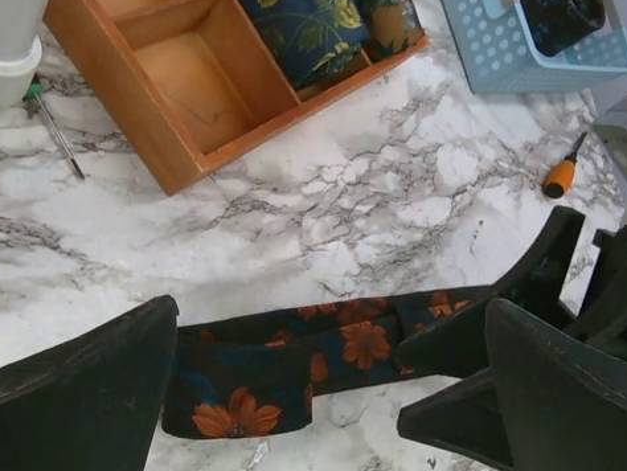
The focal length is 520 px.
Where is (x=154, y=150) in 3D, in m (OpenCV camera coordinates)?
(-0.089, -0.048, 0.300)

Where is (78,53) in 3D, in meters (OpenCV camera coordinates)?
(-0.129, -0.100, 0.297)

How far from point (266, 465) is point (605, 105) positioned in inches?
28.96

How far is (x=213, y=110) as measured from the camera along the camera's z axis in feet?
1.145

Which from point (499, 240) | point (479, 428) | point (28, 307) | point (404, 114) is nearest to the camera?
point (479, 428)

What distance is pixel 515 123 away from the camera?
0.591m

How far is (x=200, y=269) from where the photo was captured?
12.58 inches

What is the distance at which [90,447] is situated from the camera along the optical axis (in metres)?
0.103

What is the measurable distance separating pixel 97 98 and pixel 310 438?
0.244 metres

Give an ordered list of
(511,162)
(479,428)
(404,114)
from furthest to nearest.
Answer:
(511,162) > (404,114) > (479,428)

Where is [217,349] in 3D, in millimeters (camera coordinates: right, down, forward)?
(-48, 57, 262)

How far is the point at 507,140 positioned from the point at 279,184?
32.2 cm

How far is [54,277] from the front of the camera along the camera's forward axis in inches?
10.74

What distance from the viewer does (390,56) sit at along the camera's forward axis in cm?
38.5

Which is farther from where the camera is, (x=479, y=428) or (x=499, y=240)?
(x=499, y=240)

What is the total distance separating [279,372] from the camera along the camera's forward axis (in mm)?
275

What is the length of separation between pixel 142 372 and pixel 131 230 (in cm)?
18.8

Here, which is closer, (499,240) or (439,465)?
(439,465)

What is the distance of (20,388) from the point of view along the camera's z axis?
0.086 metres

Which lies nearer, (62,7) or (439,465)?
(62,7)

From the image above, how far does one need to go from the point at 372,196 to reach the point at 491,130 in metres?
0.216

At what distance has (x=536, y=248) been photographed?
26.2 centimetres

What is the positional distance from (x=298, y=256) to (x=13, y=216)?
6.70 inches
